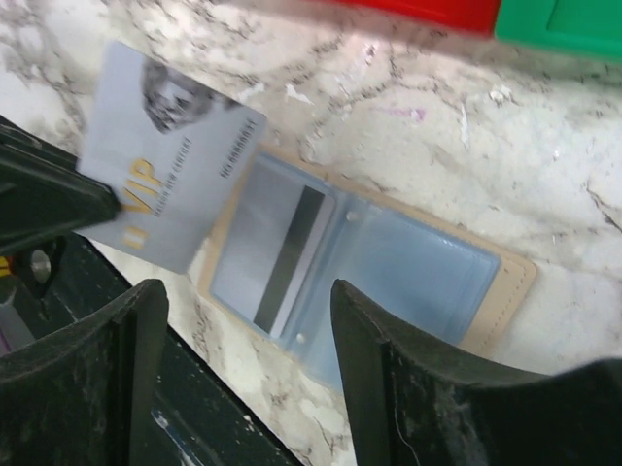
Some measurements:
**In the left-right direction, how far is the card holder at (309,230) from the fingers (millimetres)?**
30 mm to the right

**Work out how far the card holder at (309,230) is from the camera's viewpoint. Give it in millimetres.**
222 mm

**How far should the end effector advance along its axis to be level with the silvery grey card at (175,135) (millimetres)?**
32 mm

